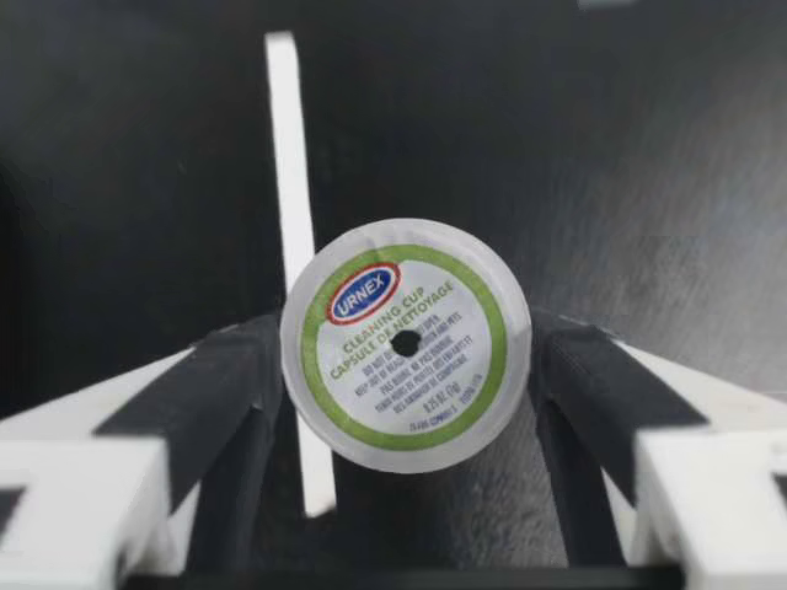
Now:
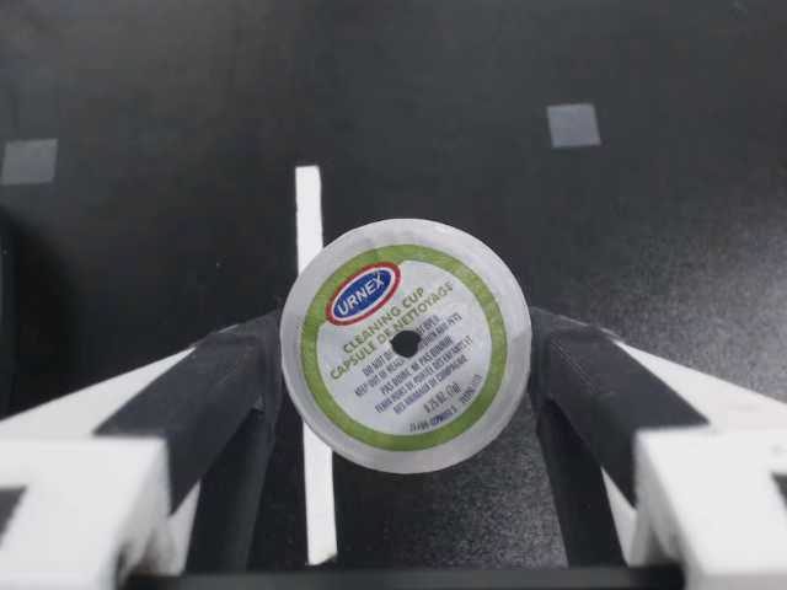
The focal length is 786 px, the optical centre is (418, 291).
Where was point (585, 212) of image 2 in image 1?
[613, 113]
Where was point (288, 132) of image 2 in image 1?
[263, 25]
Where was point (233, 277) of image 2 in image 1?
[207, 201]
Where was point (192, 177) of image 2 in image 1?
[154, 84]
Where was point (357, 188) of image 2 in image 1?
[346, 92]
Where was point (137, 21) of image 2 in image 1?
out of view
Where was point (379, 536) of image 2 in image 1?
[383, 489]
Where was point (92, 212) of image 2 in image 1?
[42, 128]
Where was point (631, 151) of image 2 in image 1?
[667, 38]
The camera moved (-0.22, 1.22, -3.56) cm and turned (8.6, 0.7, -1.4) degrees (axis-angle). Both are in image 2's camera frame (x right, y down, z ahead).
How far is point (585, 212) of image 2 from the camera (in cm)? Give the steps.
Match in image 1: (613, 113)
Lens distortion: small
Without the rotation = (613, 113) rotated by (-8.6, -0.7, 1.4) degrees = (601, 239)
Parallax in y = 239 - 212 = 27 px
Pixels from centre = 239 - 291 = -52 px
Depth = (focal length * move down - pixels from centre * move ahead) / parallax = (786 * 1.22 - (-52) * (-3.56)) / 27 = (958.92 - 185.12) / 27 = 773.8 / 27 = 28.7 cm
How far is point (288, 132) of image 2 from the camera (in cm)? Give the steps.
Match in image 1: (263, 25)
Lens distortion: small
Without the rotation = (263, 25) rotated by (-8.6, -0.7, 1.4) degrees = (264, 147)
Parallax in x = 264 - 288 = -24 px
Pixels from centre = 264 - 418 = -154 px
Depth = (focal length * move right - pixels from centre * move ahead) / parallax = (786 * (-0.22) - (-154) * (-3.56)) / (-24) = (-172.92 - 548.24) / (-24) = -721.16 / (-24) = 30.0 cm
